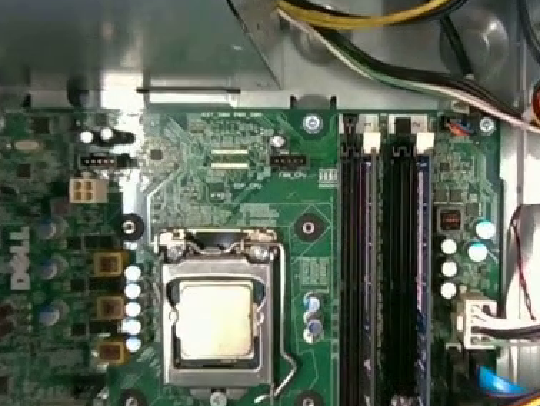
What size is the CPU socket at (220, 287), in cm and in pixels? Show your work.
True span: about 6.6 cm
Edge pixels: (220, 230), (220, 388)
Apparent span = 388 - 230 = 158 px
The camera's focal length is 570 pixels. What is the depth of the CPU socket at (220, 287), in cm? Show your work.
Distance = focal length * true span / apparent span = 570 * 6.6 / 158 = 23.8 cm
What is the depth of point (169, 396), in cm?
24.1
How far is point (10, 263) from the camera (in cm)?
23.7
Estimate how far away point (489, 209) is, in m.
0.239
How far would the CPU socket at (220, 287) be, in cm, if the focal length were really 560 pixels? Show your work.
Distance = focal length * true span / apparent span = 560 * 6.6 / 158 = 23.4 cm
